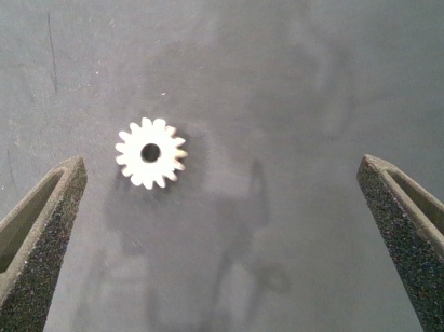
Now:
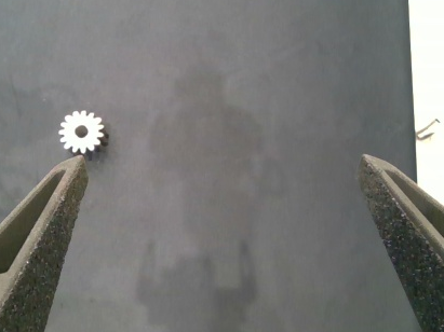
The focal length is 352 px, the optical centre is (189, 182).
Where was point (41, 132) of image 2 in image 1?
[86, 122]
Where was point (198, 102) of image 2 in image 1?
[326, 130]
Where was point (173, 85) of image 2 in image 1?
[297, 93]
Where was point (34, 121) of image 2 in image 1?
[76, 102]
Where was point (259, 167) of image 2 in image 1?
[380, 242]
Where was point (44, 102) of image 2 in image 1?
[97, 75]
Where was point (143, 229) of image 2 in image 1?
[205, 291]
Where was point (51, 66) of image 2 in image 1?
[116, 13]
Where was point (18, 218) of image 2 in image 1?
on the gripper
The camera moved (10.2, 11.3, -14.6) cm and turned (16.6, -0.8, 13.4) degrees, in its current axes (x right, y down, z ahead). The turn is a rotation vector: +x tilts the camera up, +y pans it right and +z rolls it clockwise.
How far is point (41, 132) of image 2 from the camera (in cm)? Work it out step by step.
Match in image 1: (86, 122)
Lens distortion: small
With the camera's turn undone = (86, 122) rotated by (-16.6, 0.8, -13.4) degrees = (92, 249)
Disparity in y = 249 - 132 = 117 px
Pixels from centre = 249 - 182 = 67 px
Depth = (focal length × move down - pixels from centre × move ahead) / disparity = (352 × 11.3 - 67 × (-14.6)) / 117 = (3977.6 - (-978.2)) / 117 = 4955.8 / 117 = 42.4 cm
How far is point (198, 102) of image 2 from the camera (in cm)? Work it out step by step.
Match in image 1: (326, 130)
Lens distortion: small
With the camera's turn undone = (326, 130) rotated by (-16.6, 0.8, -13.4) degrees = (326, 201)
Disparity in x = 326 - 198 = 128 px
Pixels from centre = 326 - 189 = 137 px
Depth = (focal length × move right - pixels from centre × move ahead) / disparity = (352 × 10.2 - 137 × (-14.6)) / 128 = (3590.4 - (-2000.2)) / 128 = 5590.6 / 128 = 43.7 cm
